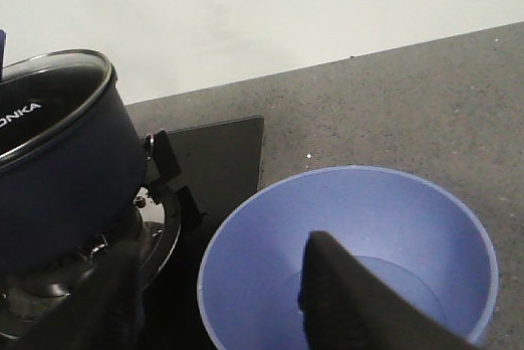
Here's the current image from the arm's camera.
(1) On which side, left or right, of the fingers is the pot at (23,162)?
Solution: Pretty sure it's left.
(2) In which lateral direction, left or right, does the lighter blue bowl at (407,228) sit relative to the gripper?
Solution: That's right.
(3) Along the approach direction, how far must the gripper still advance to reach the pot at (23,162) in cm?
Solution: Estimated 17.1 cm.
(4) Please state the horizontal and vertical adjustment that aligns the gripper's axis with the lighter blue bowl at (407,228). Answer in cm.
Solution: Go 11.5 cm to the right and 8.8 cm down.
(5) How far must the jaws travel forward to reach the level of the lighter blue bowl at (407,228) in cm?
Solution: Something like 16.3 cm.
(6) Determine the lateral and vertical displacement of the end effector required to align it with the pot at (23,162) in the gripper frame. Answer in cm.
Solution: Aligning the claw with the pot at (23,162) in the gripper's own frame takes 11.6 cm to the left and 4.5 cm down.
